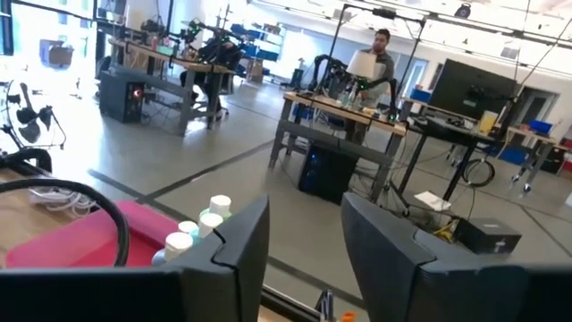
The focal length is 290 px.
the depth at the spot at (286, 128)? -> 3.06 metres.
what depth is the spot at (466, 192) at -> 3.83 metres.
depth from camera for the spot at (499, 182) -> 4.88 metres.
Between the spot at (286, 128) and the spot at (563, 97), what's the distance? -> 4.71 metres.
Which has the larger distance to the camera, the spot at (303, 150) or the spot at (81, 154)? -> The spot at (303, 150).
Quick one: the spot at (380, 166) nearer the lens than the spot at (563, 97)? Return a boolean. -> True
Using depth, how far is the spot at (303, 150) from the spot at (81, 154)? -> 2.11 metres.
